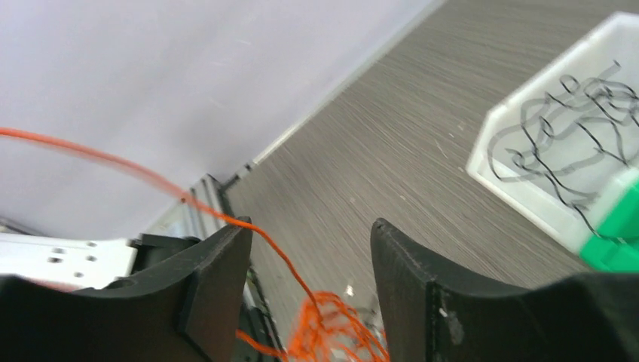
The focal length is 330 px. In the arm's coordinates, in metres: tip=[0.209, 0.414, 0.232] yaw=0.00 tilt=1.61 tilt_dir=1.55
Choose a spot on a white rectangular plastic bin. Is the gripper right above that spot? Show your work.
White rectangular plastic bin: pixel (609, 45)
Going straight down, the gripper lands at: (434, 347)
Error right in the image ≈ 0.227 m
Error up in the image ≈ 0.200 m
Image right, in the arm's axes = (cos(yaw), sin(yaw)) = (cos(0.00), sin(0.00)) = (1.000, 0.000)
Image up, in the arm's axes = (-sin(yaw), cos(yaw)) = (0.000, 1.000)
Move = error right × image right + error up × image up = 0.227 × (1.000, 0.000) + 0.200 × (0.000, 1.000) = (0.227, 0.200) m
Goal = tip + move = (0.209, 0.414) + (0.227, 0.200) = (0.436, 0.614) m
Distance to move = √(0.227² + 0.200²) = 0.303 m
Lined up (within 0.02 m)? 0.303 ≥ 0.02, so no
